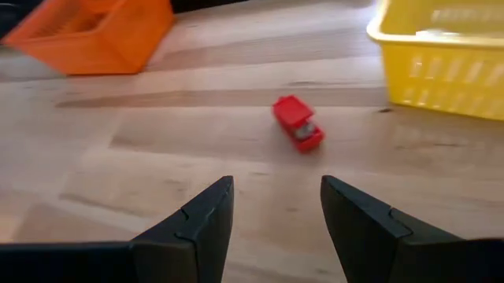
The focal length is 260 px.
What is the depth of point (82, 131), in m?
0.240
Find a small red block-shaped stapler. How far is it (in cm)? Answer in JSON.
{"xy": [298, 123], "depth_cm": 14.0}
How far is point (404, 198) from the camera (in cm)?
12.4
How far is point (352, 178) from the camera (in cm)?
13.7
